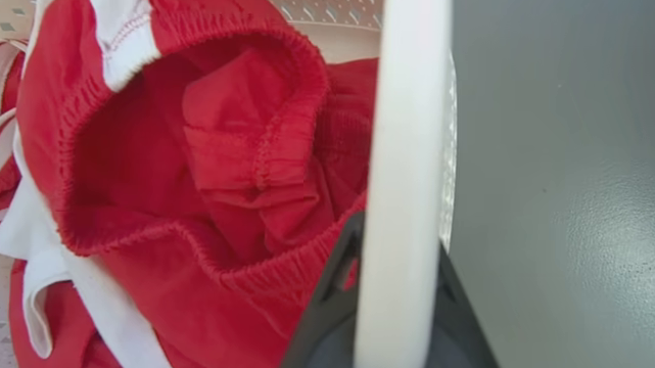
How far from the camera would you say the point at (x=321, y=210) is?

19 cm

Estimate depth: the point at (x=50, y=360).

22 cm

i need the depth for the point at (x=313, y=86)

18 cm

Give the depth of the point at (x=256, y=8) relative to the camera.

17 cm

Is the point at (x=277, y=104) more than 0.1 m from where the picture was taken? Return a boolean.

true

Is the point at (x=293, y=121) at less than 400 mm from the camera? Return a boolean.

true

